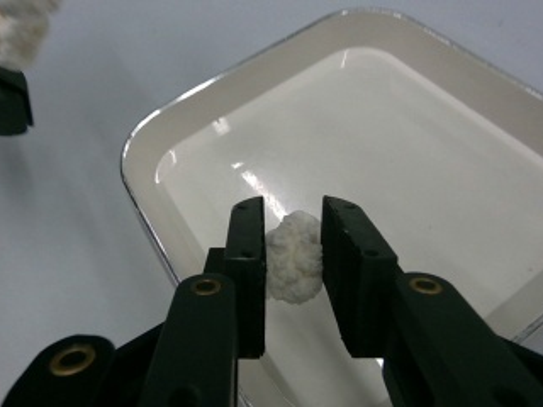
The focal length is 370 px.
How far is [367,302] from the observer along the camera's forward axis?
0.07m

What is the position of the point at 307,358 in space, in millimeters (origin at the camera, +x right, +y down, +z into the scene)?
(12, 50, 119)

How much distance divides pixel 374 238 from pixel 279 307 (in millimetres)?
60

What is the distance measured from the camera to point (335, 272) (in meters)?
0.09

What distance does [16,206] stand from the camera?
0.558 feet

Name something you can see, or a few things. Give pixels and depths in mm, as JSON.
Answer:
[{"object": "tray", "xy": [134, 143], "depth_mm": 157}]

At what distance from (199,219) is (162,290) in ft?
0.10

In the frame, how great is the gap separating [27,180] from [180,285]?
152mm

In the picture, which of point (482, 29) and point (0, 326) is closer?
point (0, 326)

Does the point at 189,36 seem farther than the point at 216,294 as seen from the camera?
Yes

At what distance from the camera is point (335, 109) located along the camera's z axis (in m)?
0.17

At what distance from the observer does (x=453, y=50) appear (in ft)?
0.53

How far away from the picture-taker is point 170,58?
0.699ft

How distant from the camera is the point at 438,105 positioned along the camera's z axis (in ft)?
0.55

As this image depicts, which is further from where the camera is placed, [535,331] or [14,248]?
[14,248]

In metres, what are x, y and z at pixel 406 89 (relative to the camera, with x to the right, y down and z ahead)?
(0.064, -0.054, 0.175)

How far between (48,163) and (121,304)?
91 mm

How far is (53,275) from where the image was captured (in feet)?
0.49
